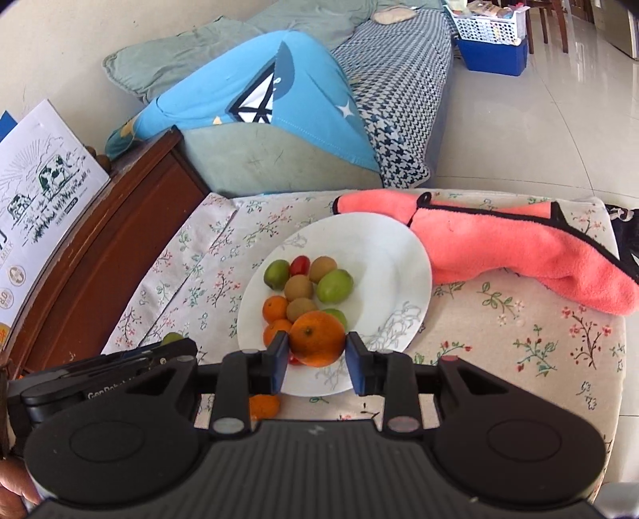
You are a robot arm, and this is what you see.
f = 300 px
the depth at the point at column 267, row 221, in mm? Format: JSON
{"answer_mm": 441}
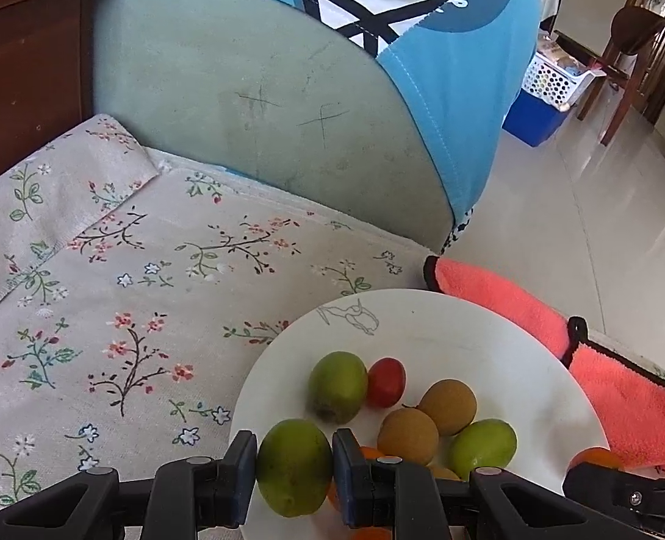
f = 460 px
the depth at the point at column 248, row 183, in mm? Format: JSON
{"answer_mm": 336}
